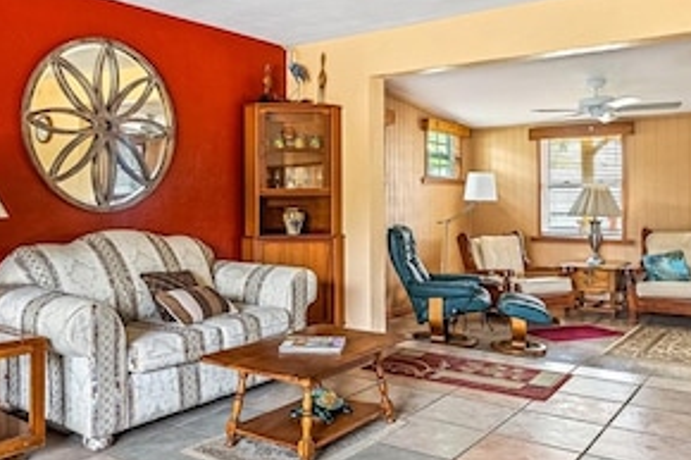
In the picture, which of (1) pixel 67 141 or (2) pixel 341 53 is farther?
(2) pixel 341 53

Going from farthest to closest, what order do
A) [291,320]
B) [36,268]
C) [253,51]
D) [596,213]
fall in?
[596,213] → [253,51] → [291,320] → [36,268]

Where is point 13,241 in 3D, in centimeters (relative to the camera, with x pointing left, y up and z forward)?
(185, -6, 352)

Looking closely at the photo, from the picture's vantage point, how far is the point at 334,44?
16.8 feet

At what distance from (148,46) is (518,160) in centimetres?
522

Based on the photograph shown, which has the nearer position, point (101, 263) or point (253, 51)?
point (101, 263)

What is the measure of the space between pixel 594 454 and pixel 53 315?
7.94ft

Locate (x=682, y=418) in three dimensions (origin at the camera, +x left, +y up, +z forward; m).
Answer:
(-1.67, -0.93, 3.36)

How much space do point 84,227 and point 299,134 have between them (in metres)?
1.79

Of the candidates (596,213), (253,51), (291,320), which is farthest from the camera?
(596,213)

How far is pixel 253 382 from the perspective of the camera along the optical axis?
3.68m

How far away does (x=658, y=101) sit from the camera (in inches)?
254

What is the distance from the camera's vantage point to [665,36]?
3730 millimetres

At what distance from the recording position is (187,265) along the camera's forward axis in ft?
13.2

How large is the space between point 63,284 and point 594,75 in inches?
179

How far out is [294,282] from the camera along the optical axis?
391 cm

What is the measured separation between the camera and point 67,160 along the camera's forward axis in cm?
375

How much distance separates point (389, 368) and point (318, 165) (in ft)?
5.44

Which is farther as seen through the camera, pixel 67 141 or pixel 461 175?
pixel 461 175

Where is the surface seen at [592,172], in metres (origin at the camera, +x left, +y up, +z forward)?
(-2.86, 0.69, 7.69)

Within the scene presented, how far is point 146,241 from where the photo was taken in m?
3.90

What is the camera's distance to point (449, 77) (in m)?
5.69

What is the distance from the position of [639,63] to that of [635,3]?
4.86 ft
